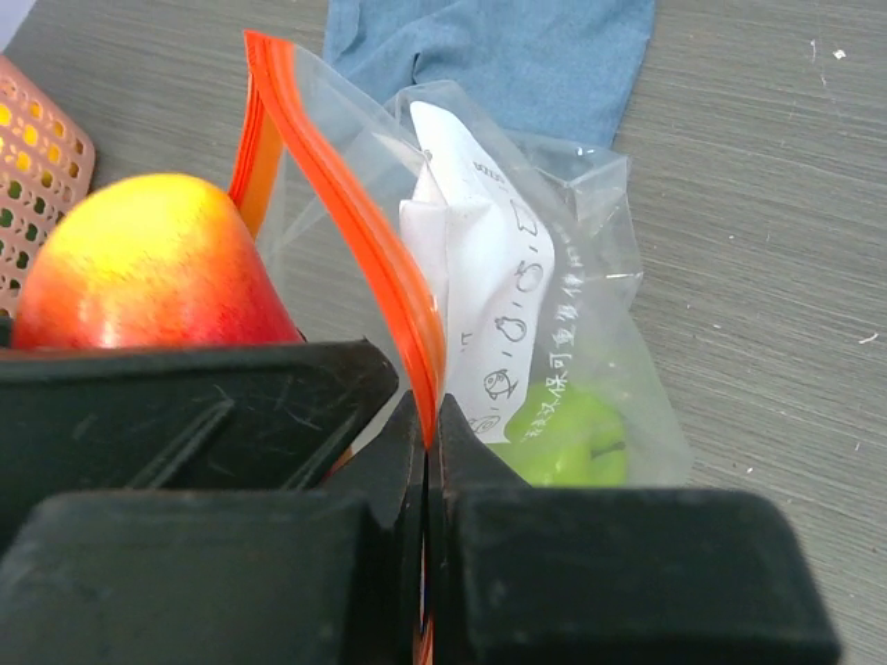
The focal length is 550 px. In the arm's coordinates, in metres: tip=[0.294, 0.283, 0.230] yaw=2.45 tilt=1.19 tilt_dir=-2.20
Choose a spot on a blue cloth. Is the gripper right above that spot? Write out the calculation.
Blue cloth: pixel (552, 65)
Going straight down, the gripper lands at: (489, 467)
Offset right in the picture ≈ 0.059 m
Offset up in the picture ≈ 0.284 m
Picture right, in the arm's axes = (cos(yaw), sin(yaw)) = (cos(2.45), sin(2.45)) = (-0.770, 0.638)
Picture up, in the arm's axes = (-sin(yaw), cos(yaw)) = (-0.638, -0.770)
Move = offset right × picture right + offset up × picture up = 0.059 × (-0.770, 0.638) + 0.284 × (-0.638, -0.770) = (-0.227, -0.181) m
New position = tip + move = (0.294, 0.283) + (-0.227, -0.181) = (0.067, 0.102) m
Length of the move = √((-0.227)² + (-0.181)²) = 0.290 m
Lined up (within 0.02 m)? 0.290 ≥ 0.02, so no
